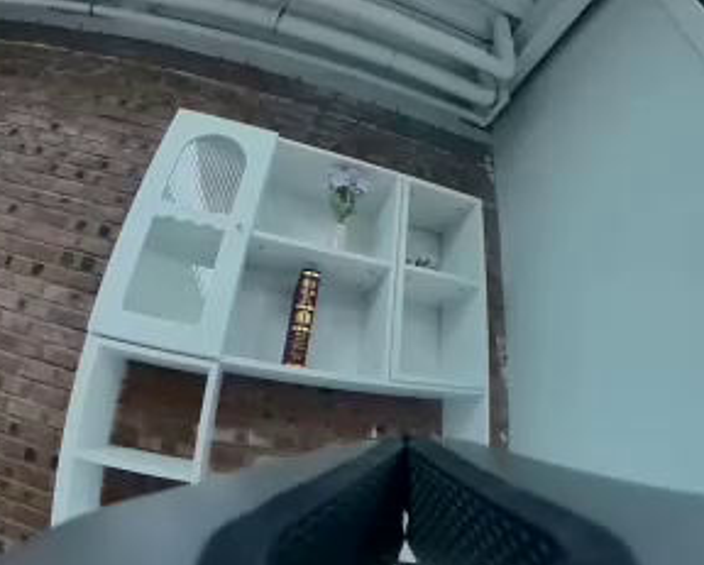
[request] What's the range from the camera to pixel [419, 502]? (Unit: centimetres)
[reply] Roughly 10.2 centimetres from the viewpoint.
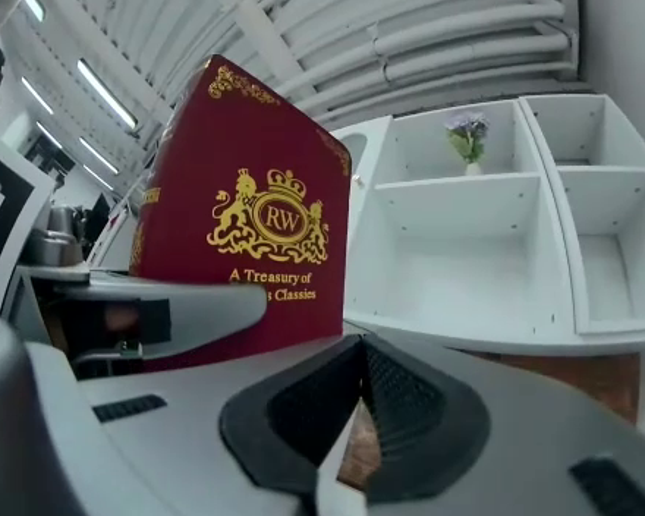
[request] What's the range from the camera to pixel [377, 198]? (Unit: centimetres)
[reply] Roughly 54.8 centimetres from the viewpoint.
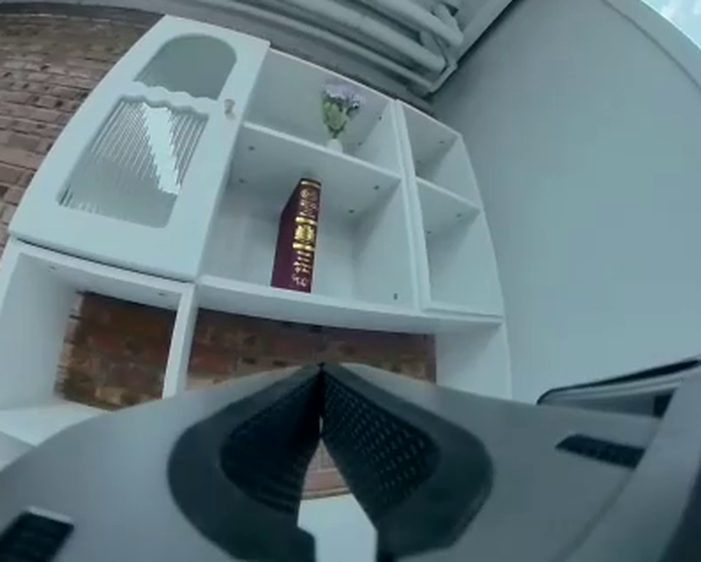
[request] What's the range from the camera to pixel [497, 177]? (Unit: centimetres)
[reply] Roughly 104.9 centimetres from the viewpoint.
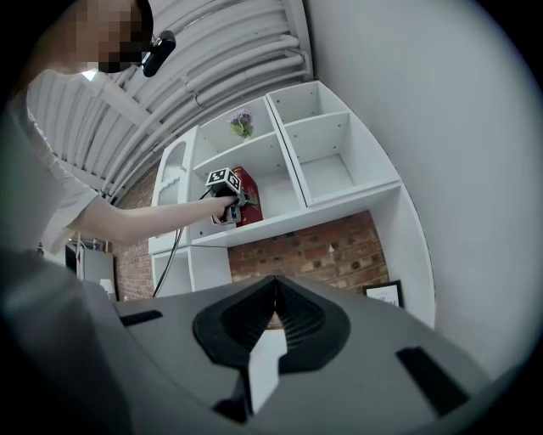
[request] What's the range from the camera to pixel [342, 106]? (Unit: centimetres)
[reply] Roughly 37.9 centimetres from the viewpoint.
